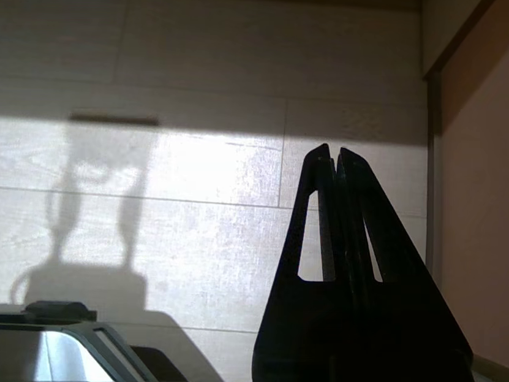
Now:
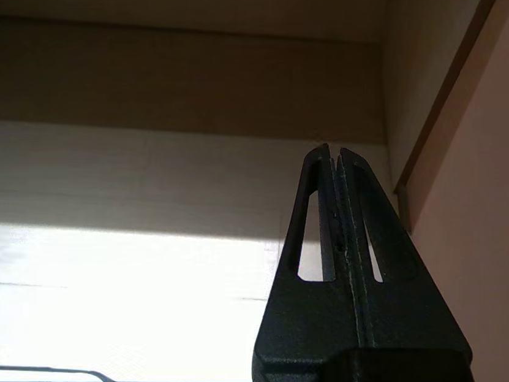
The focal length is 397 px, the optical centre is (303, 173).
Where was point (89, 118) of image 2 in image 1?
out of view
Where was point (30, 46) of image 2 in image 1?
out of view
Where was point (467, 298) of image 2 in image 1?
out of view
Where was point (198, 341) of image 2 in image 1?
[198, 249]
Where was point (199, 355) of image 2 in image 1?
[199, 264]
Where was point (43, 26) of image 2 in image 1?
out of view
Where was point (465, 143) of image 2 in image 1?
out of view
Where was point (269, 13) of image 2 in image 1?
out of view
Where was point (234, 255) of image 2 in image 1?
[233, 154]
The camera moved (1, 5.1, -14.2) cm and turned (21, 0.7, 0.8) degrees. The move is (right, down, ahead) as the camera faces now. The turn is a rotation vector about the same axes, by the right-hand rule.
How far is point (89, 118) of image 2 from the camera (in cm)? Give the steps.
In image 1: out of view, so can't triangulate
Depth by eye ~ 94.6 cm
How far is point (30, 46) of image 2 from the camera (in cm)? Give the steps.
In image 1: out of view, so can't triangulate
Depth by eye ~ 106.7 cm
